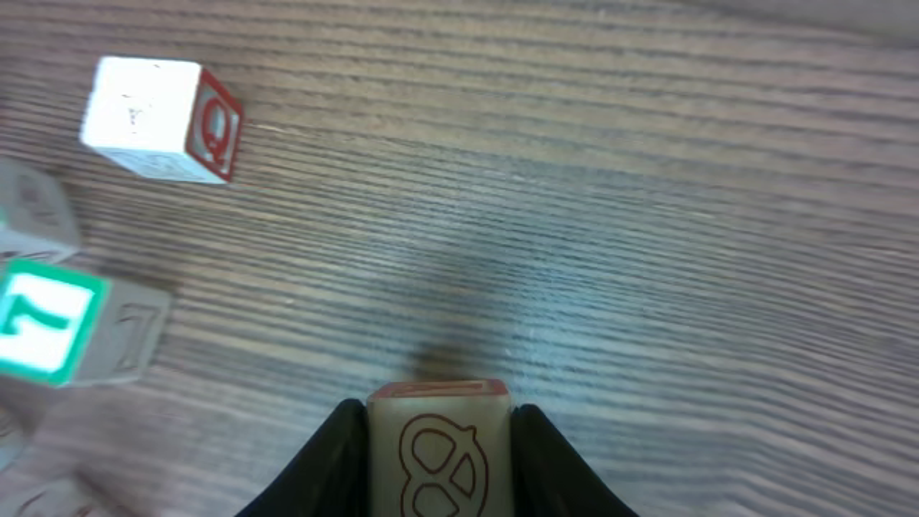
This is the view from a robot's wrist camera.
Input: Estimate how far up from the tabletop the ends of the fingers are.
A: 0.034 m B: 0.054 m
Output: B: 0.054 m
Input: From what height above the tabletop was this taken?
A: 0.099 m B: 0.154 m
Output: B: 0.154 m
